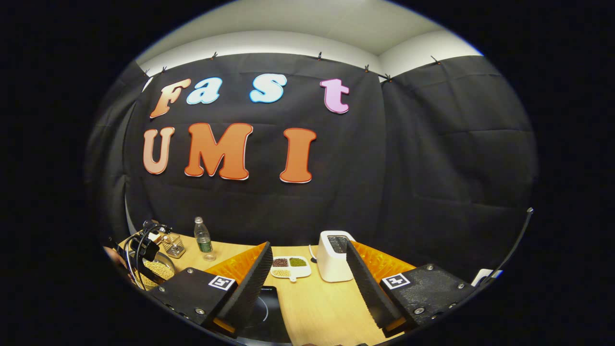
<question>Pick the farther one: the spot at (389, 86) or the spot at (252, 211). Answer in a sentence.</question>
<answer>The spot at (389, 86) is further.</answer>
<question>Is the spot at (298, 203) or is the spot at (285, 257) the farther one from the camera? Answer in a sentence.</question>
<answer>The spot at (298, 203), it's more distant.</answer>
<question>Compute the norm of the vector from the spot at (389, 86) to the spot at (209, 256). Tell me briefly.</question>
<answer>Close to 157.6 cm.</answer>
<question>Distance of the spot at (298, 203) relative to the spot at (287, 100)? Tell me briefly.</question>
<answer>Just about 60.6 cm.</answer>
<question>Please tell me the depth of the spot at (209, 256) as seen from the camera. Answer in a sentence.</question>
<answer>It's about 43.8 cm away.</answer>
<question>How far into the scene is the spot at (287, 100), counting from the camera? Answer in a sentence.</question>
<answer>The spot at (287, 100) sits about 71.0 cm away.</answer>
